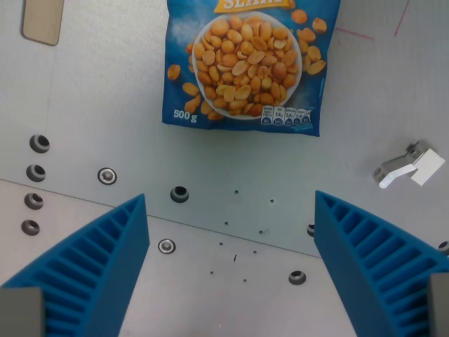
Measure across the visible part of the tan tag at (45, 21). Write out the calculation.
Physical span ≈ 3.1 cm
Endpoints: (22, 20), (60, 23)
Span in the image = √((60 - 22)² + (23 - 20)²) = 38 px
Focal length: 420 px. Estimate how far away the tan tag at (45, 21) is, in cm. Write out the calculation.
Depth = focal length · physical span / span in the image = 420 · 3.1 / 38 = 34.3 cm
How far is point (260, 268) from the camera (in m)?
0.47
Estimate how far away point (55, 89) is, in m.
0.38
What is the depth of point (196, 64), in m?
0.35
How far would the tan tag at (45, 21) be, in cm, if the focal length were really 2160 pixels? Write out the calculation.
Depth = focal length · physical span / span in the image = 2160 · 3.1 / 38 = 176.2 cm
